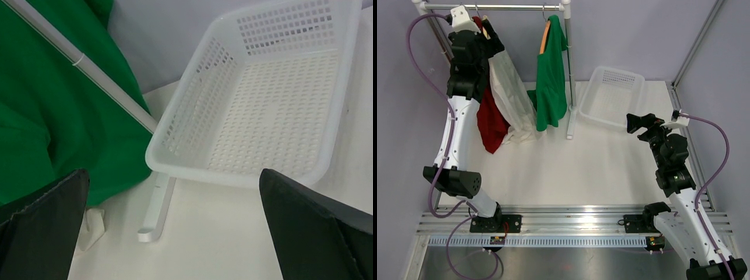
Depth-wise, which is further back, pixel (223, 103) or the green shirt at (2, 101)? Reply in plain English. pixel (223, 103)
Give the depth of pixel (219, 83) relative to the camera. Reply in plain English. Approximately 58.6 centimetres.
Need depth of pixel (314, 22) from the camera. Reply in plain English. Its depth is about 51.5 centimetres.
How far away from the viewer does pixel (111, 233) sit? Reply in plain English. Somewhere near 56.1 centimetres.
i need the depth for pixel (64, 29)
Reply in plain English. Roughly 50.5 centimetres from the viewpoint.
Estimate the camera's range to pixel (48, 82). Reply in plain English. Approximately 43.8 centimetres.
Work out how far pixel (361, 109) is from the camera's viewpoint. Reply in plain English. Around 44.1 centimetres.
